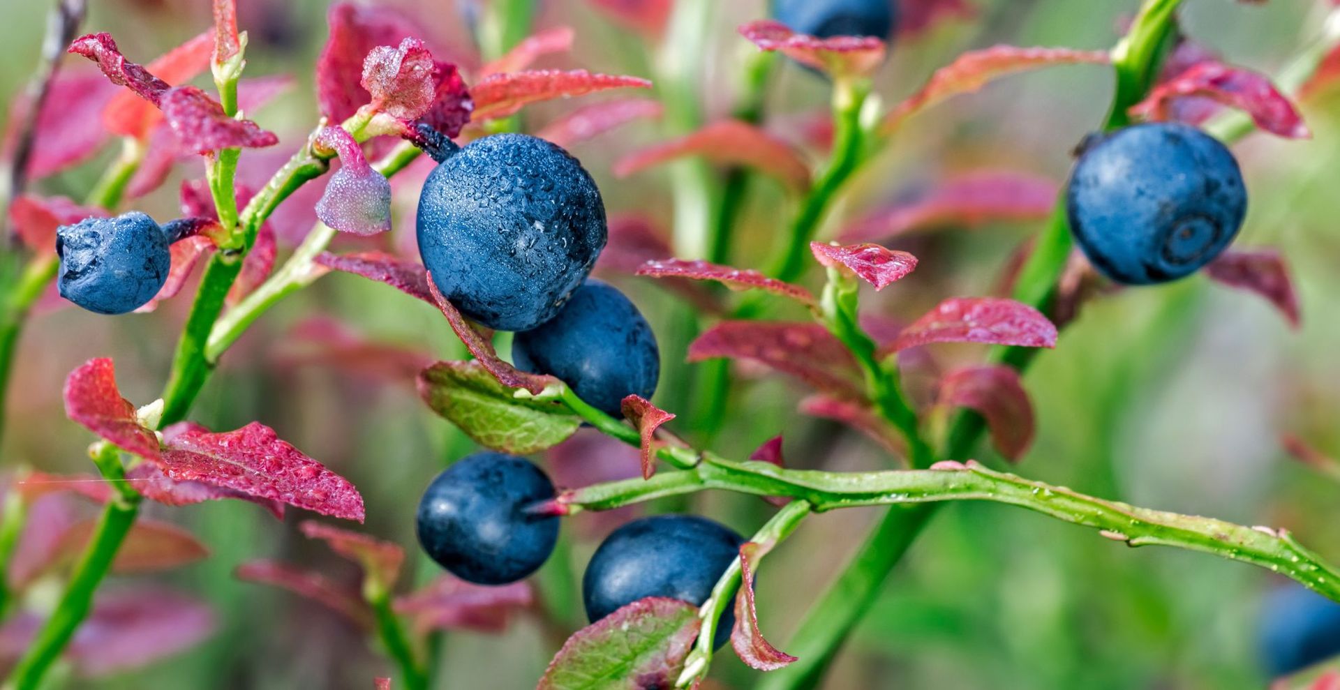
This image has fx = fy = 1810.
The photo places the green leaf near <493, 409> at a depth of 81 millimeters.
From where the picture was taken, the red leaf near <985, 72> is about 93 millimeters away.
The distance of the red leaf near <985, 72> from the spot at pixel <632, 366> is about 26 millimeters.
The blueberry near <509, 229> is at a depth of 75 millimeters.
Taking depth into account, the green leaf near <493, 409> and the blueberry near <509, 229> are 10 millimeters apart.
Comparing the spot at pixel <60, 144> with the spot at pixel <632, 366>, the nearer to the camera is the spot at pixel <632, 366>.
